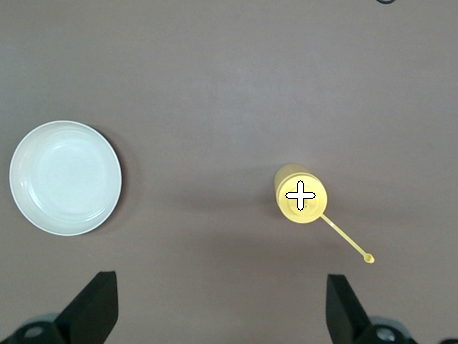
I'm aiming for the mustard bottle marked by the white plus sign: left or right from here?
Right
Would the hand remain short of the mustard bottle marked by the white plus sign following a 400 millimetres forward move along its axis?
No
